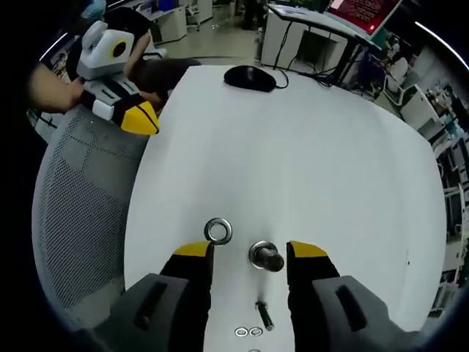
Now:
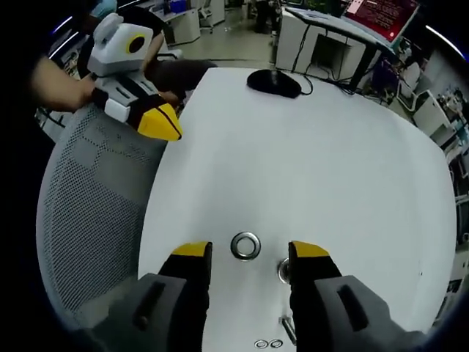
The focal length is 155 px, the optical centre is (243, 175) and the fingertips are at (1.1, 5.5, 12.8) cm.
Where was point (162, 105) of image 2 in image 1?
[142, 104]
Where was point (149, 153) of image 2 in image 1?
[132, 150]
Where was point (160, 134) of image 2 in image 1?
[140, 129]
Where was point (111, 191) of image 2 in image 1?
[98, 188]
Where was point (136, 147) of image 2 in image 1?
[122, 146]
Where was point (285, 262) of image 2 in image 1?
[256, 247]
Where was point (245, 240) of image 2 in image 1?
[218, 226]
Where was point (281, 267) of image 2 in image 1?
[252, 251]
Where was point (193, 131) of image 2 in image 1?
[173, 128]
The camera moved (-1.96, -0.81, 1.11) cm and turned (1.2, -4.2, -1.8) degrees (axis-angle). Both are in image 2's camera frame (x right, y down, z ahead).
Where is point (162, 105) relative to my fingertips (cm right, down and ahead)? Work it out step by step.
In image 1: (142, 104)
Lens distortion: too large to triangulate
Depth by eye ≈ 14.7 cm
Right of the camera ≈ -9.3 cm
Down from the camera ≈ -7.9 cm
From the fingertips = (right, down, depth) − fingertips = (-9.3, -7.9, 14.7) − (1.1, 5.5, 12.8) = (-10.4, -13.4, 1.9) cm
Would the fingertips close on that exact spot? no
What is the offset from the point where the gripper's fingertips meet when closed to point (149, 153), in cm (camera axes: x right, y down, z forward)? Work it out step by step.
In image 1: (132, 150)
Lens distortion: too large to triangulate
Depth by eye ≈ 21.4 cm
Right of the camera ≈ -15.1 cm
Down from the camera ≈ -3.5 cm
From the fingertips = (right, down, depth) − fingertips = (-15.1, -3.5, 21.4) − (1.1, 5.5, 12.8) = (-16.2, -9.0, 8.6) cm
Would the fingertips close on that exact spot? no
